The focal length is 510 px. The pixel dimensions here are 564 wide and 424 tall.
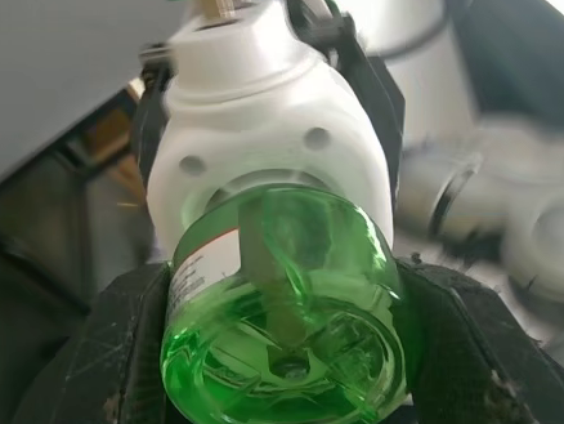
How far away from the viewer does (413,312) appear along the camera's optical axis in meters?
0.081

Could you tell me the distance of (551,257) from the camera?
269 millimetres

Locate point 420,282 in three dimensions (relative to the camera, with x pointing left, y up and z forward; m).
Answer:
(-0.022, -0.012, 0.084)

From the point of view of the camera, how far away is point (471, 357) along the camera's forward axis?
68 mm

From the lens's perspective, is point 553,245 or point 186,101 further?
point 553,245

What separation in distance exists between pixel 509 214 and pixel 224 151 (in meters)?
0.226

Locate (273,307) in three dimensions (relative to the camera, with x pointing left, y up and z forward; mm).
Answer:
(1, -14, 76)

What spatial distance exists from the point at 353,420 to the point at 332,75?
0.229 ft

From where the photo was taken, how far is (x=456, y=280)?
0.084 metres

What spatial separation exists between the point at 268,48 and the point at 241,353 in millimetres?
59

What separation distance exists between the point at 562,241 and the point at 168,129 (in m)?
0.237

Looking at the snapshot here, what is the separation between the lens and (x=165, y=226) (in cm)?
11.5

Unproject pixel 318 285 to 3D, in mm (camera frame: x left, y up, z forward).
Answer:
(-5, -11, 75)

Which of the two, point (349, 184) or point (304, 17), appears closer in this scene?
point (349, 184)

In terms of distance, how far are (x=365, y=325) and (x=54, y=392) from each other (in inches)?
1.76

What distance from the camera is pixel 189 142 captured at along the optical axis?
0.340ft

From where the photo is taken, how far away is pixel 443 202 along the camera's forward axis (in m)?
0.298

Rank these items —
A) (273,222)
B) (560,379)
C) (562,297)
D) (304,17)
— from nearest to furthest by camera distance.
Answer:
(560,379) < (273,222) < (304,17) < (562,297)

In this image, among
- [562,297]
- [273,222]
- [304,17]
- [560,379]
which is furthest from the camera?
[562,297]

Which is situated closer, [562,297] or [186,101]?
[186,101]

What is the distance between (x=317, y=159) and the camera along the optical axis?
106 mm

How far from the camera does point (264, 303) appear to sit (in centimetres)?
7.6

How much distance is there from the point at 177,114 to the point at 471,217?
22.9cm
